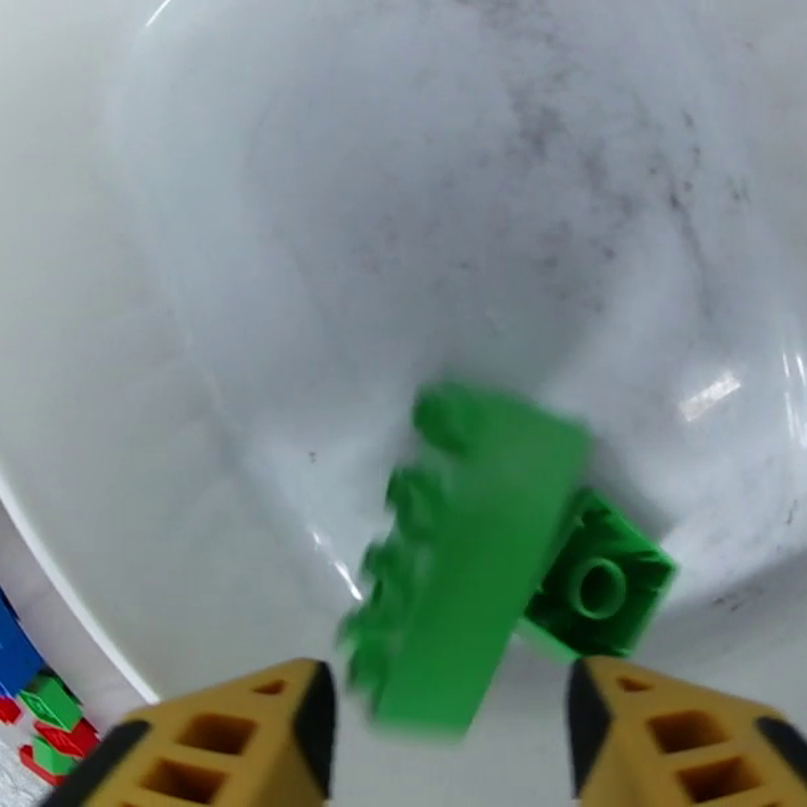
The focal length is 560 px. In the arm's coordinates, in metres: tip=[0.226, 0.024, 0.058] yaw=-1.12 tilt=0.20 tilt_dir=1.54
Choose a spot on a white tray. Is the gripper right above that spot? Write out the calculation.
White tray: at (199, 199)
Spot straight below the gripper: (506, 535)
Gap right in the image ≈ -0.072 m
Gap up in the image ≈ 0.083 m
Image right, in the arm's axes = (cos(yaw), sin(yaw)) = (cos(-1.12), sin(-1.12)) = (0.436, -0.900)
Image up, in the arm's axes = (-sin(yaw), cos(yaw)) = (0.900, 0.436)
Move = gap right × image right + gap up × image up = -0.072 × (0.436, -0.900) + 0.083 × (0.900, 0.436) = (0.043, 0.101) m
New position = tip + move = (0.226, 0.024) + (0.043, 0.101) = (0.269, 0.125) m
Length of the move = √(0.043² + 0.101²) = 0.110 m
Lined up (within 0.02 m)? 0.110 ≥ 0.02, so no
